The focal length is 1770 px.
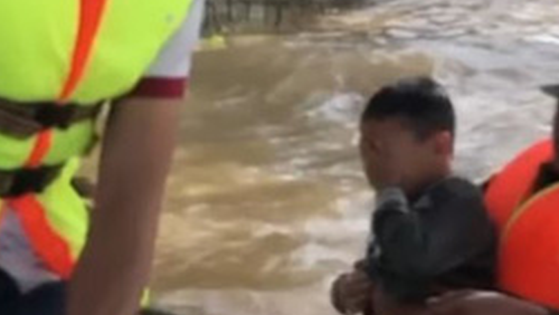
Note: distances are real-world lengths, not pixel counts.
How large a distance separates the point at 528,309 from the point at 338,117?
634cm

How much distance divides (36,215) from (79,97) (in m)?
0.16

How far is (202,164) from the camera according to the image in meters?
7.95

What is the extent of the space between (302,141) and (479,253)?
5279mm

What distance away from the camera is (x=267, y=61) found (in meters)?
11.7

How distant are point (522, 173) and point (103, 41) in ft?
5.77

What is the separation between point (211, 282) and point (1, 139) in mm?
4030

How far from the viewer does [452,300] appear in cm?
308

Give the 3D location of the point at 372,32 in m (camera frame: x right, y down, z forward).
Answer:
(0.73, -0.98, 13.81)

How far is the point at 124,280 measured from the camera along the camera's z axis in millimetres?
1911

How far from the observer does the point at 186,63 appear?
2009 mm

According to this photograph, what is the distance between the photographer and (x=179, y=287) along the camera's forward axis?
575cm

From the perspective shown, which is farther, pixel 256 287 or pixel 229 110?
pixel 229 110

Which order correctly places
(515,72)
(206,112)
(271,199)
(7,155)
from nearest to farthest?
(7,155) < (271,199) < (206,112) < (515,72)

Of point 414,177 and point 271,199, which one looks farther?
point 271,199

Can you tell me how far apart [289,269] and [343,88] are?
14.9 feet

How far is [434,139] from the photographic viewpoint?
3.25 m

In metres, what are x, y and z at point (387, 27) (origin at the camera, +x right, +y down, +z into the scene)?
(0.87, -1.04, 14.16)

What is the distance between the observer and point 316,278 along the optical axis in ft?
19.3

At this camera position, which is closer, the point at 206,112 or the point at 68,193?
the point at 68,193

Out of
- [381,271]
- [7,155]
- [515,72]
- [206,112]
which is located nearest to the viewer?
[7,155]

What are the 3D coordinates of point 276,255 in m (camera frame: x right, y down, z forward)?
(-0.01, 0.34, 6.20)

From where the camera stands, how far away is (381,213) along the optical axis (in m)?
3.18
